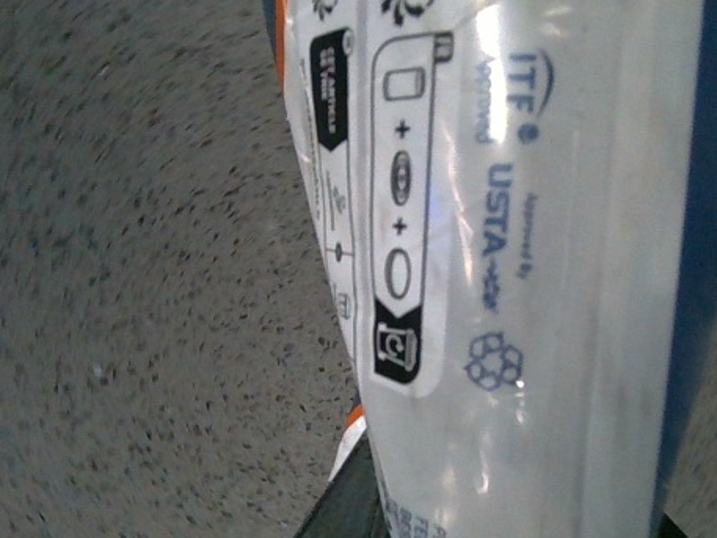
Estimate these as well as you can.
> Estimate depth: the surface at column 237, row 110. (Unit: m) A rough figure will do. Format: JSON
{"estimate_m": 0.20}
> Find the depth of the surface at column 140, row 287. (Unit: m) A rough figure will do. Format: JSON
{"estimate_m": 0.19}
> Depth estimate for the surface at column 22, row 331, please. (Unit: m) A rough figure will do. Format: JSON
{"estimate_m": 0.18}
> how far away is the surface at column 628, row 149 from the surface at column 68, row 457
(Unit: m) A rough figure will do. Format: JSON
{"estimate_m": 0.18}
